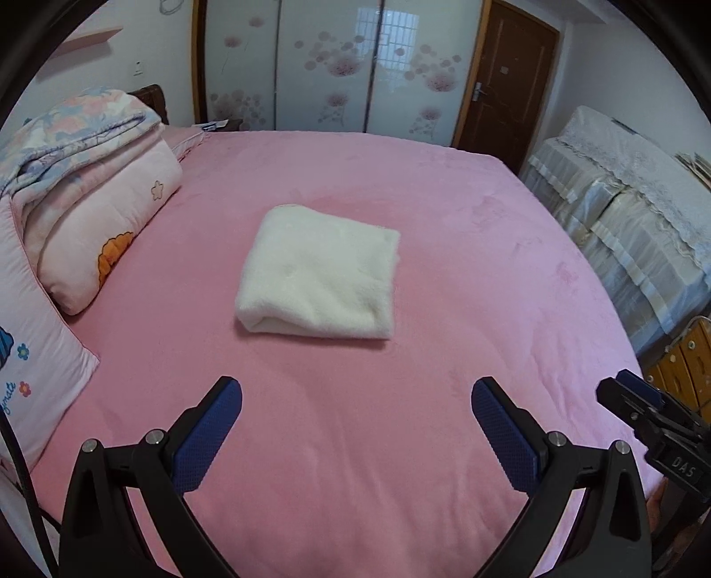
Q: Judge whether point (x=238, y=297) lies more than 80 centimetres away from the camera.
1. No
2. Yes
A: 1
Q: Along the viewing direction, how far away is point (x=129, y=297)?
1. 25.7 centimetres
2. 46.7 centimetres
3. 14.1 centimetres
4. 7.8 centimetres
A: 2
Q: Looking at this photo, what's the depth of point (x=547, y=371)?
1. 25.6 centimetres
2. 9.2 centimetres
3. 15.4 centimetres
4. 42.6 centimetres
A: 4
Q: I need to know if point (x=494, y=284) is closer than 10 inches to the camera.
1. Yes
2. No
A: 2
